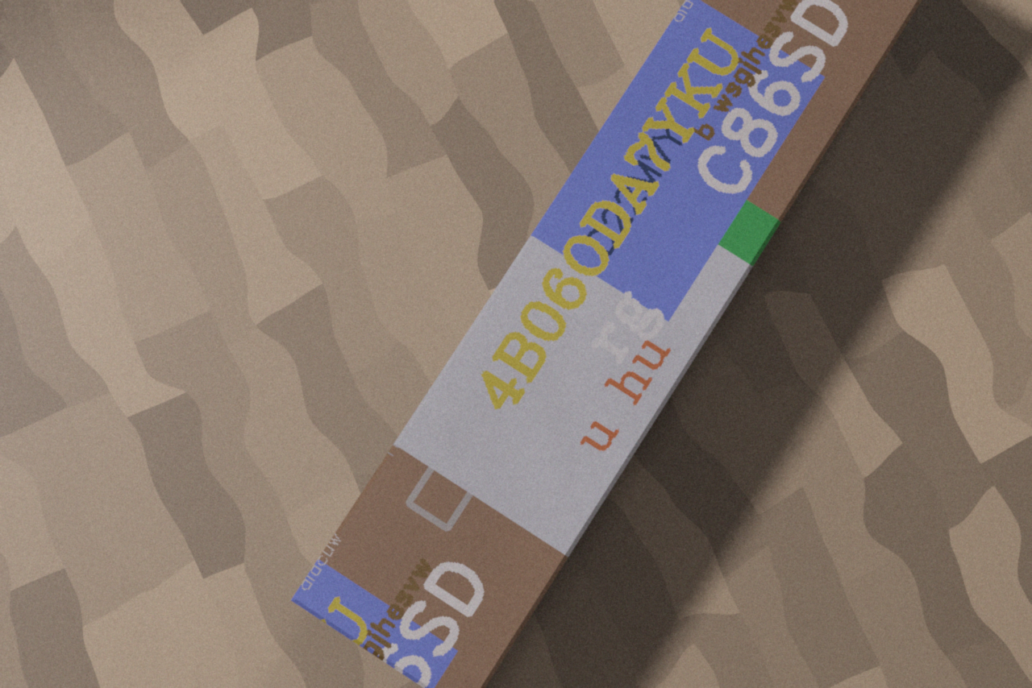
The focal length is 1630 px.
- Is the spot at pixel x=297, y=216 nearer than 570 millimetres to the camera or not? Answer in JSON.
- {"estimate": true}
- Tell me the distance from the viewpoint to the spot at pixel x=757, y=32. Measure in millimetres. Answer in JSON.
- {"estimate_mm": 331}
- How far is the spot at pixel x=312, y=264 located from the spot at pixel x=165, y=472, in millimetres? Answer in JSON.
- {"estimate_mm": 57}
